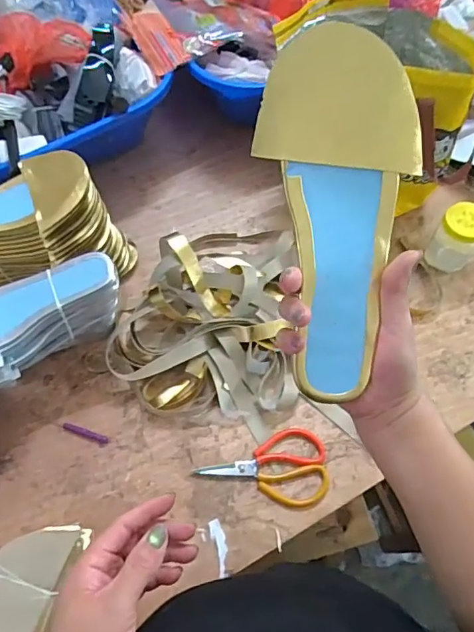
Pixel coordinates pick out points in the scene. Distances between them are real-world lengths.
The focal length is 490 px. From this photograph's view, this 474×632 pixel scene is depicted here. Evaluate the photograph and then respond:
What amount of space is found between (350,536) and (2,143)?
0.914 m

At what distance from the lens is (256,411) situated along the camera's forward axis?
75.5 centimetres

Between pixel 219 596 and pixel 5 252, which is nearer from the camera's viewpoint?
pixel 219 596

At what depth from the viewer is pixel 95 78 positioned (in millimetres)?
806

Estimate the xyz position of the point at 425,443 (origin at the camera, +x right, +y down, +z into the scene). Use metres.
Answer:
(0.140, 0.095, 0.365)

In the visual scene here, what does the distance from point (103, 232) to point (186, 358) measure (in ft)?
0.779

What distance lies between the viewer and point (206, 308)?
773 mm

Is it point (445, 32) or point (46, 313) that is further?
point (445, 32)

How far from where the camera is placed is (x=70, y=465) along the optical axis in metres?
0.722

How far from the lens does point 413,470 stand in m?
0.366

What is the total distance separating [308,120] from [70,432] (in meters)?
0.589

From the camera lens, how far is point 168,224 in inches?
36.50

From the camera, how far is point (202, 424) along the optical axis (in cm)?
74.4

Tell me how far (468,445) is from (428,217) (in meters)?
0.480

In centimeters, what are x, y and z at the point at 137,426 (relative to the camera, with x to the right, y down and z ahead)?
(-15.1, 16.8, 74.5)

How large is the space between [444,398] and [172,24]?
79.3cm

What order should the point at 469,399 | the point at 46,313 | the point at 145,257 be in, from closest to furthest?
the point at 46,313 → the point at 469,399 → the point at 145,257

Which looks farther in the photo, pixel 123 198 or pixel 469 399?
pixel 123 198

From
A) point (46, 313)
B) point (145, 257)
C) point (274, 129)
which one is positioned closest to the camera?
point (274, 129)

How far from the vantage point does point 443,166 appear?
795 mm

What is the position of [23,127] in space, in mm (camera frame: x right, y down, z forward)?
(-369, -325, 846)

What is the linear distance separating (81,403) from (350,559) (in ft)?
3.201

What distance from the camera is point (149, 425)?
745 mm
